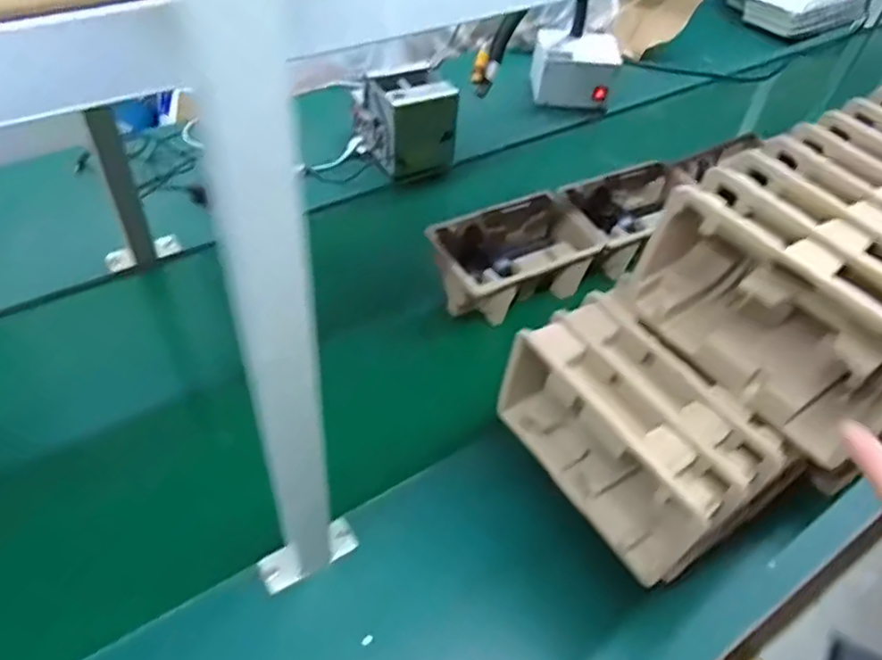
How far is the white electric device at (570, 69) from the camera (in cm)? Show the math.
Edges: (530, 65), (621, 65)
Actual size ≈ 18.9 cm
Apparent size = 621 - 530 = 91 px
Focal length ≈ 650 px
Distance from the camera = focal length * actual size / apparent size = 650 * 18.9 / 91 = 135.0 cm
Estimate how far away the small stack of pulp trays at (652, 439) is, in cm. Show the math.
Edges: (549, 321), (729, 534)
Actual size ≈ 26.3 cm
Apparent size = sqrt((729 - 549)^2 + (534 - 321)^2) = 279 px
Distance from the camera = focal length * actual size / apparent size = 650 * 26.3 / 279 = 61.3 cm
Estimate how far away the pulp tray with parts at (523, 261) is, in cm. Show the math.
Edges: (442, 288), (603, 238)
Actual size ≈ 25.0 cm
Apparent size = sqrt((603 - 442)^2 + (288 - 238)^2) = 169 px
Distance from the camera = focal length * actual size / apparent size = 650 * 25.0 / 169 = 96.2 cm
